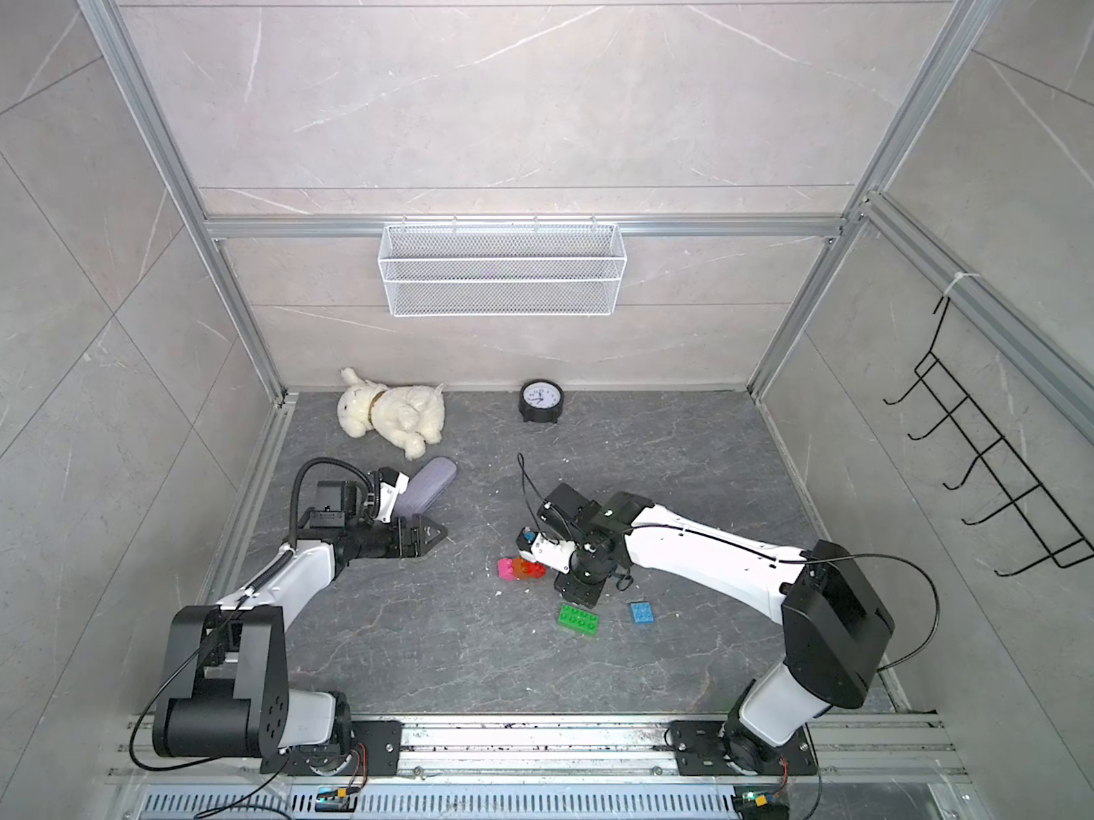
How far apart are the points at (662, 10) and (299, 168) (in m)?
0.61
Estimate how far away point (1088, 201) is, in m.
0.57
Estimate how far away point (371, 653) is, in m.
0.85
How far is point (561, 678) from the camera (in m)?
0.82
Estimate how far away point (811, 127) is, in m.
0.82
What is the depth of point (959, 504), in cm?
72.5
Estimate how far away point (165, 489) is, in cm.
85.4
